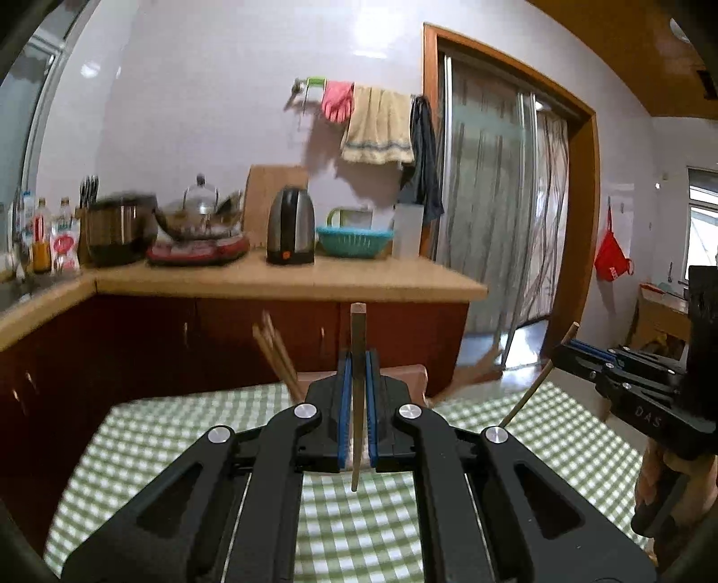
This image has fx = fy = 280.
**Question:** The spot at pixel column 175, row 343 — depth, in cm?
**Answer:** ~62 centimetres

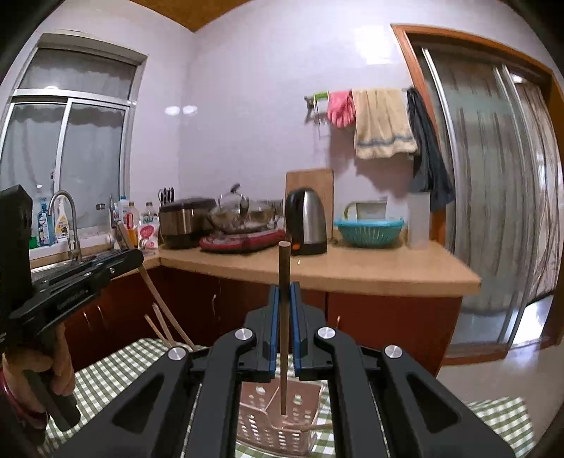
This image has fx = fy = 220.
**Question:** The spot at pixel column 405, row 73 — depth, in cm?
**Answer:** ~76 centimetres

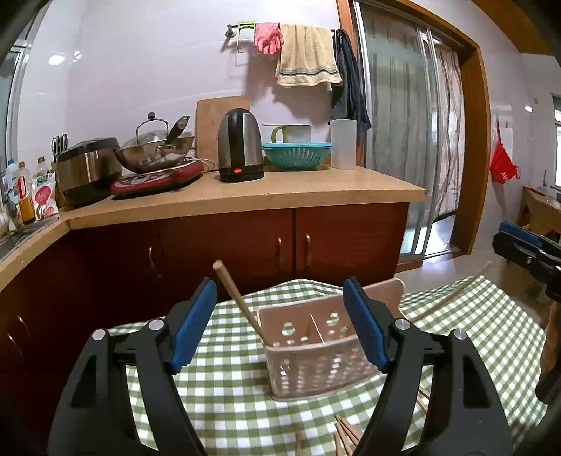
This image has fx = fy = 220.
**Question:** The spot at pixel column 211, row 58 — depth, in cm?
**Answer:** ~79 centimetres

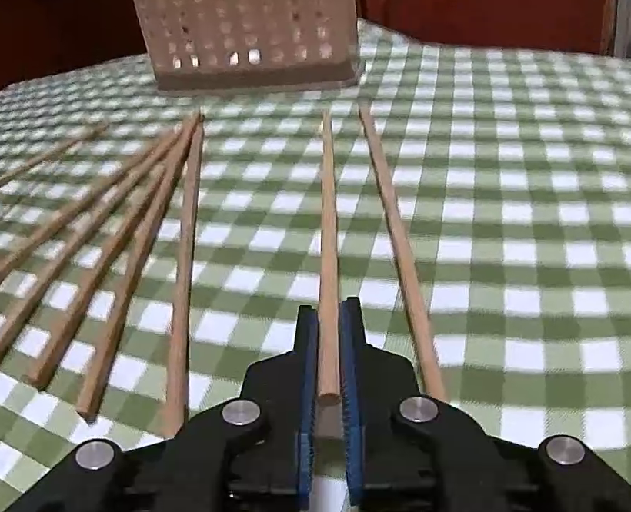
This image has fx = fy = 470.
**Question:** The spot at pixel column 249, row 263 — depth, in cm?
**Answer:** ~21 centimetres

